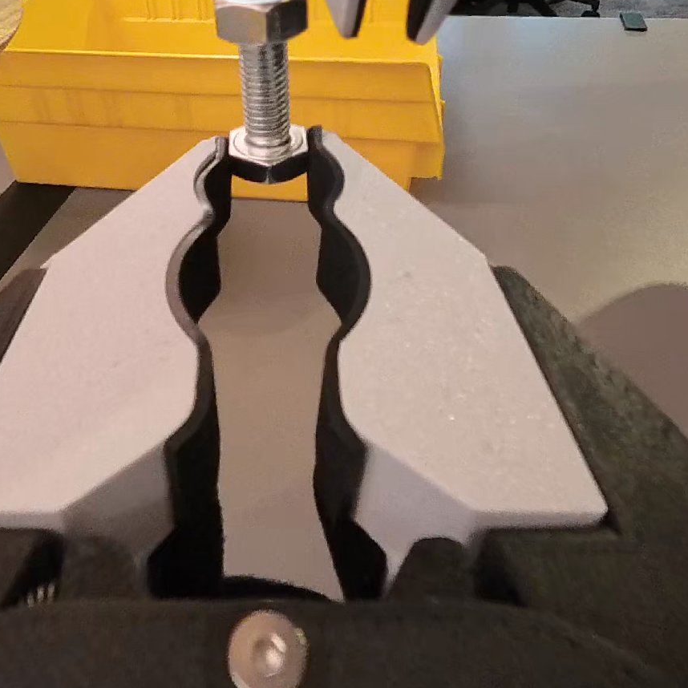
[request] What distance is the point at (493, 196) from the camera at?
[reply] I'd say 41.0 cm.
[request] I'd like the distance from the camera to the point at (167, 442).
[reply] It's about 7.1 cm away.
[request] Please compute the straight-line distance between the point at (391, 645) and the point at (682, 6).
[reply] Looks like 334.9 cm.
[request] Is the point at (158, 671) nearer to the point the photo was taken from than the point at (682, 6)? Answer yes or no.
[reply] yes
